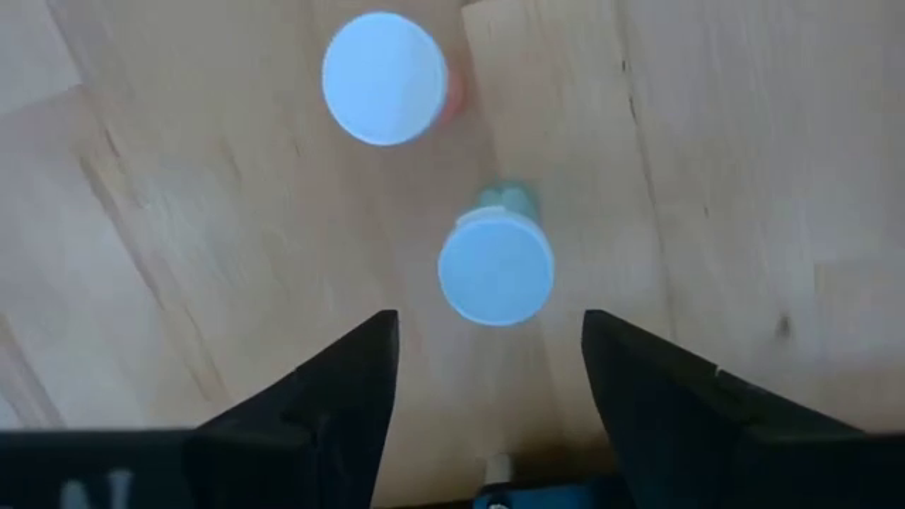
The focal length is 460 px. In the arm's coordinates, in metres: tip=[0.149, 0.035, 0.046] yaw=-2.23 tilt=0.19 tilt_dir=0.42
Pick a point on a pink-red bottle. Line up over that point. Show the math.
Pink-red bottle: at (382, 78)
Going straight down, the gripper lands at: (496, 332)
Error right in the image: about -0.024 m
Error up in the image: about 0.057 m
Image right, in the arm's axes = (cos(yaw), sin(yaw)) = (cos(-2.23), sin(-2.23)) = (-0.612, -0.790)
Image up, in the arm's axes = (-sin(yaw), cos(yaw)) = (0.790, -0.612)
Move = error right * image right + error up * image up = -0.024 * (-0.612, -0.790) + 0.057 * (0.790, -0.612) = (0.060, -0.016) m
New position = tip + move = (0.149, 0.035) + (0.060, -0.016) = (0.209, 0.019) m
Length of the move = sqrt(0.060^2 + (-0.016)^2) = 0.062 m
Lined up to begin with (within 0.02 m)? 0.062 >= 0.02, so no
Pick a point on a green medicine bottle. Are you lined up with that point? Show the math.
Green medicine bottle: at (494, 266)
Going straight down, the gripper lands at: (496, 332)
Error right in the image: about 0.000 m
Error up in the image: about 0.018 m
Image right, in the arm's axes = (cos(yaw), sin(yaw)) = (cos(-2.23), sin(-2.23)) = (-0.612, -0.790)
Image up, in the arm's axes = (-sin(yaw), cos(yaw)) = (0.790, -0.612)
Move = error right * image right + error up * image up = 0.000 * (-0.612, -0.790) + 0.018 * (0.790, -0.612) = (0.014, -0.011) m
New position = tip + move = (0.149, 0.035) + (0.014, -0.011) = (0.163, 0.024) m
Length of the move = sqrt(0.014^2 + (-0.011)^2) = 0.018 m
Lined up (within 0.02 m)? 0.018 < 0.02, so yes
